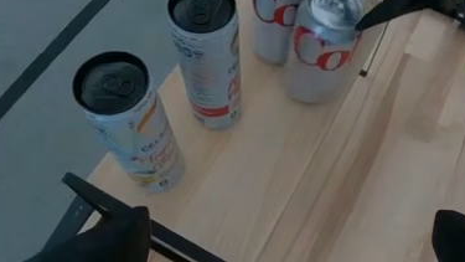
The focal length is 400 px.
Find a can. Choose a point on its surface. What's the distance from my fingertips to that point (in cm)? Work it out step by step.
Where the fingertips would meet: at (304, 232), depth ≈ 11.0 cm
Can: at (325, 40), depth ≈ 37.1 cm
Ahead = object depth − fingertip depth = 37.1 − 11.0 = 26.1 cm
Right of the fingertips ≈ 4.4 cm
Down from the fingertips ≈ -13.1 cm
Straight-line distance = √(ahead² + right² + down²) = √(26.1² + 4.4² + (-13.1)²) = 29.5 cm
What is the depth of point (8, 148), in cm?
150.7
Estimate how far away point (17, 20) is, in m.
1.76
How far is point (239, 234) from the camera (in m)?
0.40
